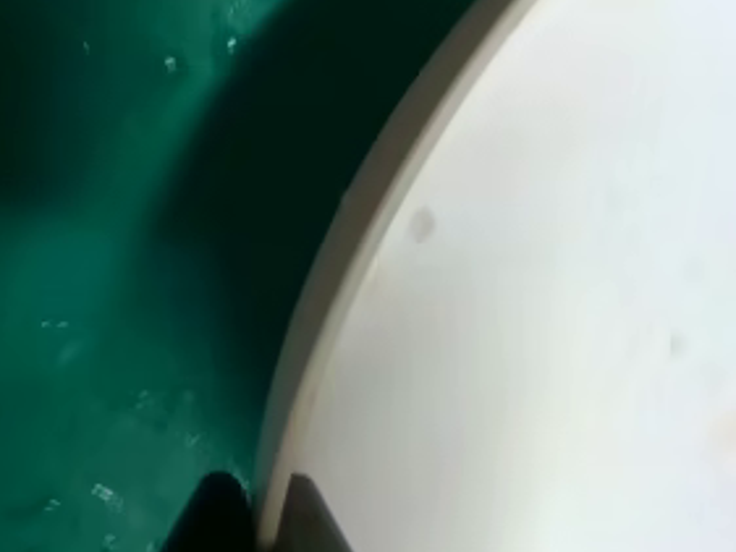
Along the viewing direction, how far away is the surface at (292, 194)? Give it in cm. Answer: 13.0
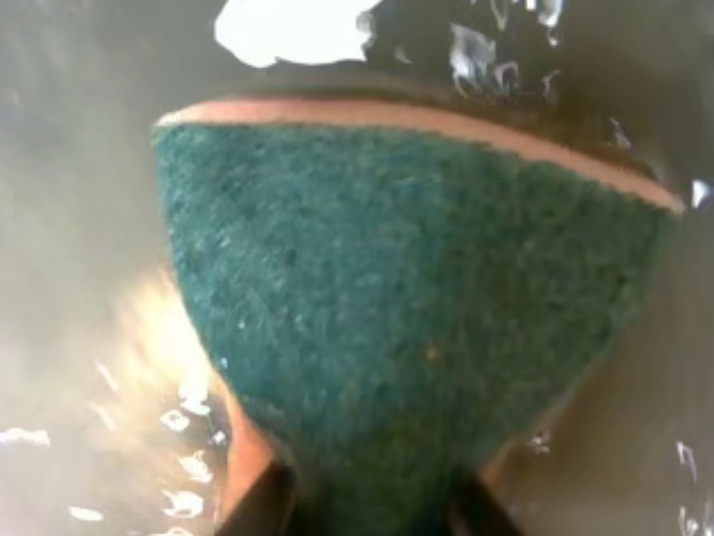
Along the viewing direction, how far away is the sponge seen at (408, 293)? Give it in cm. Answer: 7.3
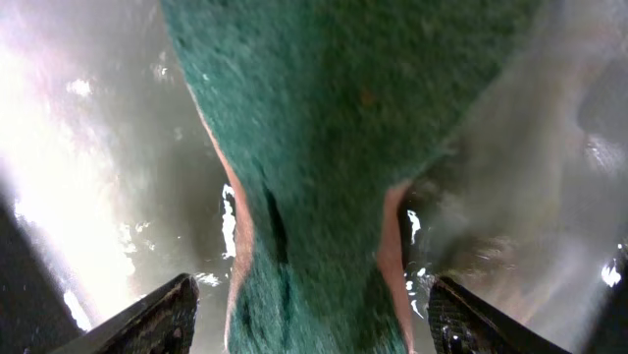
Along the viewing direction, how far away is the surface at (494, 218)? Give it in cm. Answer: 8.4
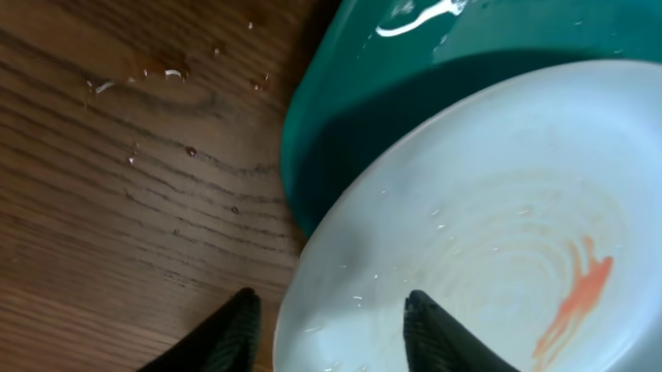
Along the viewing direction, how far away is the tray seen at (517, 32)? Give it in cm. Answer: 10.4
